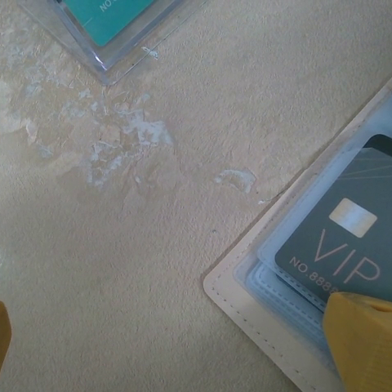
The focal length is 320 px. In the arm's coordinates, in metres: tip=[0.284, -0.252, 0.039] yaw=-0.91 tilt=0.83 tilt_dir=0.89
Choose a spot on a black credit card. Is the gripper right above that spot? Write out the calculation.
Black credit card: at (360, 233)
Where the gripper would land: (178, 310)
Offset right in the image: about 0.060 m
Offset up in the image: about 0.024 m
Image right, in the arm's axes = (cos(yaw), sin(yaw)) = (cos(-0.91), sin(-0.91)) = (0.614, -0.790)
Image up, in the arm's axes = (-sin(yaw), cos(yaw)) = (0.790, 0.614)
Move = offset right * image right + offset up * image up = 0.060 * (0.614, -0.790) + 0.024 * (0.790, 0.614) = (0.056, -0.033) m
Goal = tip + move = (0.284, -0.252) + (0.056, -0.033) = (0.340, -0.285) m
Distance to move = sqrt(0.056^2 + (-0.033)^2) = 0.065 m
Lined up (within 0.02 m)? 0.065 >= 0.02, so no
